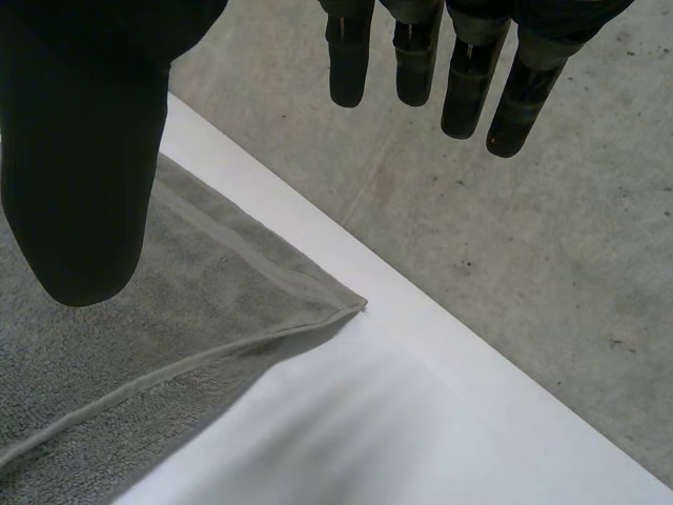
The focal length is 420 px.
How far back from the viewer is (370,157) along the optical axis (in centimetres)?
67.2

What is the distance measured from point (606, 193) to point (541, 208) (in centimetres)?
7.4

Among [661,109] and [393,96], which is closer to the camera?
[661,109]

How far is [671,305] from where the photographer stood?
0.476m

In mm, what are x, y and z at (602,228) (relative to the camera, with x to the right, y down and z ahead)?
(331, -25, 505)

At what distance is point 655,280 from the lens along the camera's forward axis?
481mm

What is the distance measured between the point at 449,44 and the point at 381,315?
0.391 m

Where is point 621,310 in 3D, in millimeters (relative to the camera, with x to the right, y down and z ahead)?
(355, 76, 503)

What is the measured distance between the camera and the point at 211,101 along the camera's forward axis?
33.89 inches

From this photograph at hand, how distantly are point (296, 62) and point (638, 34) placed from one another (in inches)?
19.61

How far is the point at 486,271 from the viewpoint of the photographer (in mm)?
589

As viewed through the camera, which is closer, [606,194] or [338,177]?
[606,194]

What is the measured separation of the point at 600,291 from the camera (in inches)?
20.22

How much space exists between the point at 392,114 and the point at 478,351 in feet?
1.226

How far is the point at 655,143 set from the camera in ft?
1.531

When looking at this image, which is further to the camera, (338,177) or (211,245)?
(338,177)

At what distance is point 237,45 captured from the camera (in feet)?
2.638

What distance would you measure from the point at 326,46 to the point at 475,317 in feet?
1.638

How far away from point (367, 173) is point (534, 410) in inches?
16.29

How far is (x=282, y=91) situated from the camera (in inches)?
29.74

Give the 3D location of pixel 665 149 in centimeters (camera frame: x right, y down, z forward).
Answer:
(37.5, -11.2, 46.3)
